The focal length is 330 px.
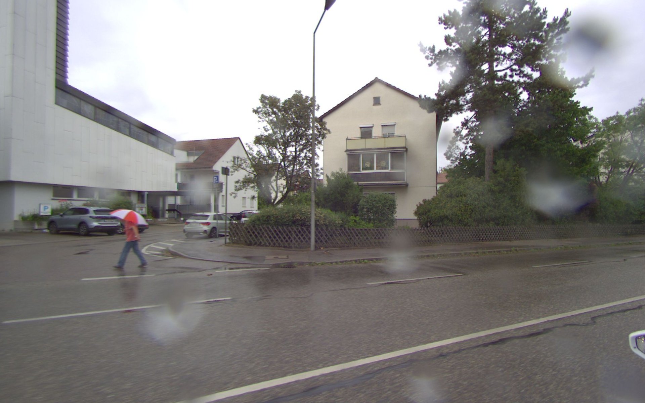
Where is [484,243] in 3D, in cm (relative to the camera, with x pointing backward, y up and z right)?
(-1577, -180, 759)

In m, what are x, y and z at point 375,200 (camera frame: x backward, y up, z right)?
(-15.79, 0.14, 2.41)

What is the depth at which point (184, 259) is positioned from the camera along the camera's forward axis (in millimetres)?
10702

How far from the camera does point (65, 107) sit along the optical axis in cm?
2359

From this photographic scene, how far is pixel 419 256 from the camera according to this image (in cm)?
1210

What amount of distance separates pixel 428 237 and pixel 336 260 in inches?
255

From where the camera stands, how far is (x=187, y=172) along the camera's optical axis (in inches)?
1767

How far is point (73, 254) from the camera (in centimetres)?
1102

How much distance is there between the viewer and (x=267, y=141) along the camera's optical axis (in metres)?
13.2

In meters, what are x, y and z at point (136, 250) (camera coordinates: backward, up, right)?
(-9.47, -1.27, -5.39)

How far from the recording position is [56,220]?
1943cm

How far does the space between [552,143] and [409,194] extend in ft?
33.0

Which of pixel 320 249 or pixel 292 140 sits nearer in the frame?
pixel 320 249

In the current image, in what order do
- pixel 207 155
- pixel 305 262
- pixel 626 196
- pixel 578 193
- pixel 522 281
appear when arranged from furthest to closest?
pixel 207 155 > pixel 626 196 > pixel 578 193 > pixel 305 262 > pixel 522 281

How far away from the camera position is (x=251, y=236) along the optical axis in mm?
13235

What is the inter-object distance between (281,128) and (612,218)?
2680cm

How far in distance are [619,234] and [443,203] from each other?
49.1ft

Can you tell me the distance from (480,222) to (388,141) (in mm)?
10228

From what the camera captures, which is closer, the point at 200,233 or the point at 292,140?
the point at 292,140

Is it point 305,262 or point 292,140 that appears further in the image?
point 292,140

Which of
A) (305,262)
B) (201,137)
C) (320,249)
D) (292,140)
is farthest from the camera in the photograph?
(201,137)

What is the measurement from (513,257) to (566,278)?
1155 centimetres

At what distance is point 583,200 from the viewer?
70.7 ft
